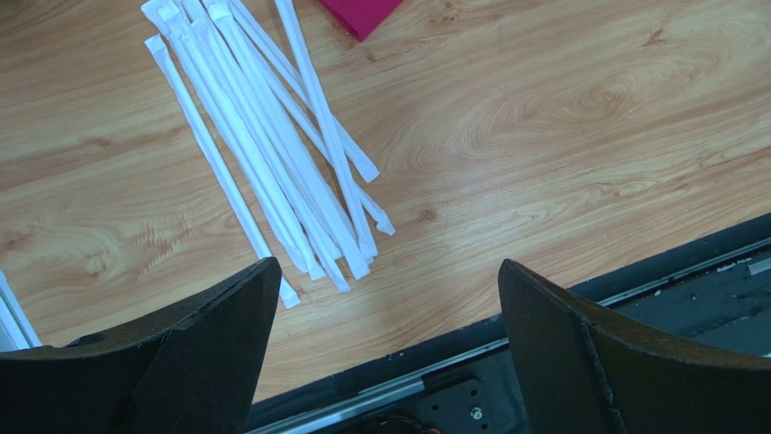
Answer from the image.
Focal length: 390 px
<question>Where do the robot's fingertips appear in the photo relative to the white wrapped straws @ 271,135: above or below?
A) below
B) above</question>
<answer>A)</answer>
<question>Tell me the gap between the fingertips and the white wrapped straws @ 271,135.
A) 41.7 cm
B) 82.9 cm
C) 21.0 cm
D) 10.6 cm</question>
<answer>C)</answer>
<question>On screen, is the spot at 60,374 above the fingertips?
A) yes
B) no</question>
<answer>B)</answer>
